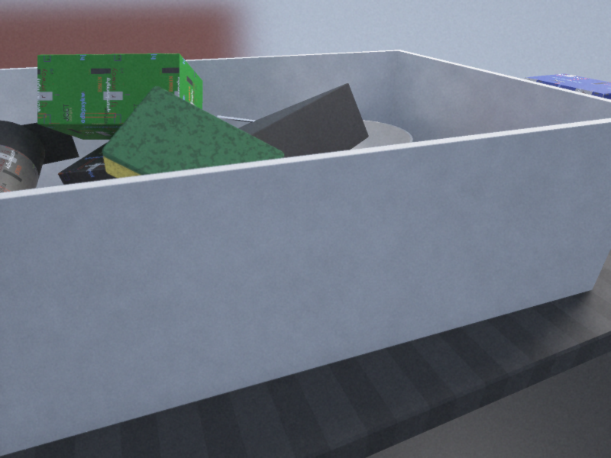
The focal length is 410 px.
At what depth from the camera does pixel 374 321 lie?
1.026 ft

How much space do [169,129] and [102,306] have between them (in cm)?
12.5

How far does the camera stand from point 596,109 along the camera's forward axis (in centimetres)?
35.8

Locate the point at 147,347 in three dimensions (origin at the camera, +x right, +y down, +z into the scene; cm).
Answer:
(-9.8, 7.3, 25.3)

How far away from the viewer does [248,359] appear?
287 millimetres

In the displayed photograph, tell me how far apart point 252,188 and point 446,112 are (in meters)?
0.411

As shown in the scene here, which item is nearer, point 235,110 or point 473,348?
point 473,348

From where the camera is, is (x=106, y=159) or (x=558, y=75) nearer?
(x=106, y=159)

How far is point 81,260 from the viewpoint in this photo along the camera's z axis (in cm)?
21.2

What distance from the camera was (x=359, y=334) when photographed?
1.031 ft

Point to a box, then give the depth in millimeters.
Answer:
(106, 89), 369 millimeters

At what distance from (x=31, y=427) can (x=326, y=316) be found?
0.651ft

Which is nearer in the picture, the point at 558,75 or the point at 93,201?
the point at 93,201

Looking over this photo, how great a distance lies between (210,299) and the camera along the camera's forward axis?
251 mm

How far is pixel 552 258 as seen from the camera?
35.0 cm

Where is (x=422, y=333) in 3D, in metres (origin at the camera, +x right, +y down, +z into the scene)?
(0.098, 0.087, 0.340)

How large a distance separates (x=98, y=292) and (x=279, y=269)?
4.06 inches

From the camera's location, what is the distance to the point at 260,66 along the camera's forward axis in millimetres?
572
